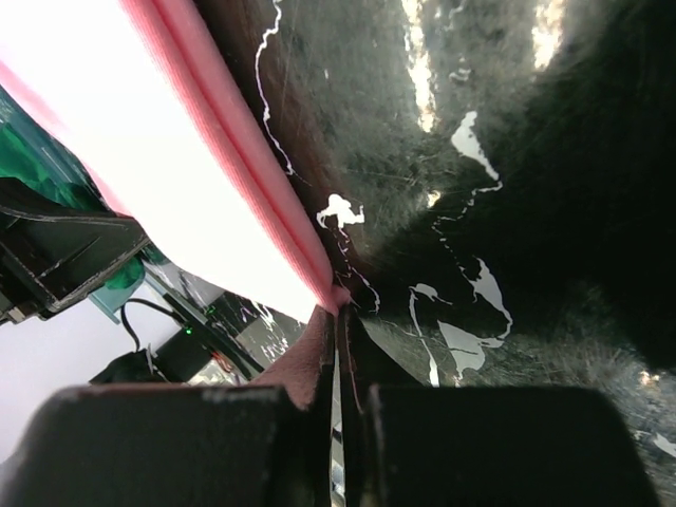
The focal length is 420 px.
Input: How far is pixel (593, 379) from where the picture was taken, in centimeters? Roughly is fine. Write numbers in words.
Output: eight centimetres
Input: Taking pixel (266, 374) as the closer one, how much farther is pixel (490, 368), in centimeters? Roughly is fine. Write numbers in words.
Output: two centimetres
Input: I'd like the distance from the camera to pixel (421, 303). Give it in centimeters. Roughly is fine. Write numbers in words.
Output: eleven centimetres
Input: Is it the case that pixel (393, 262) is closer to the camera than pixel (376, 295)? Answer yes or no.
Output: yes
Input: Depth reading at pixel (71, 406), in centimeters? Roughly is fine. Write numbers in words.
Output: three centimetres
